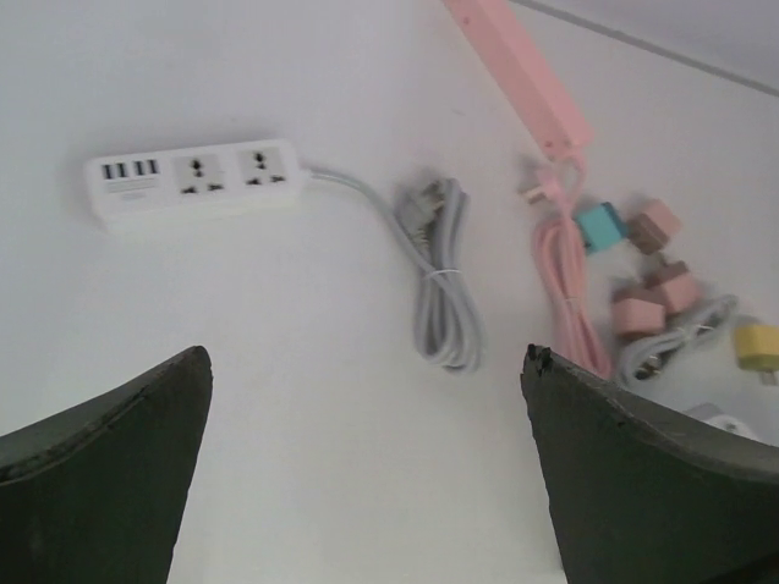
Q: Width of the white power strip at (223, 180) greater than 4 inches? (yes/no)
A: no
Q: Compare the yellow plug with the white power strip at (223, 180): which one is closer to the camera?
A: white power strip
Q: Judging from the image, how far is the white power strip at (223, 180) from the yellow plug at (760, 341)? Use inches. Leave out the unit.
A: 21.2
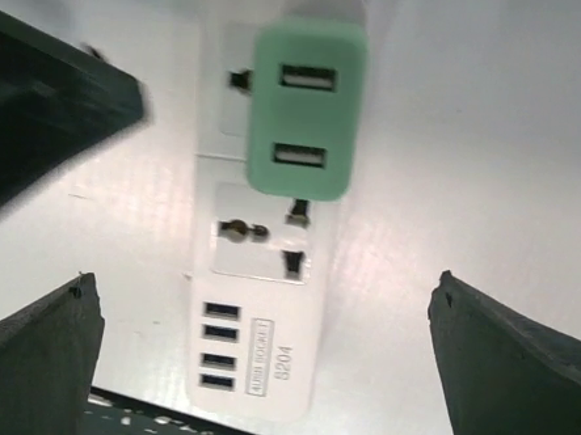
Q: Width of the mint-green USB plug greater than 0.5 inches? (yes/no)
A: yes
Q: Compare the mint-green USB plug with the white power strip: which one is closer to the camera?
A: mint-green USB plug
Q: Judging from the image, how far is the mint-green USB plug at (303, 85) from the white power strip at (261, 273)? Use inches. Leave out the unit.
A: 3.2
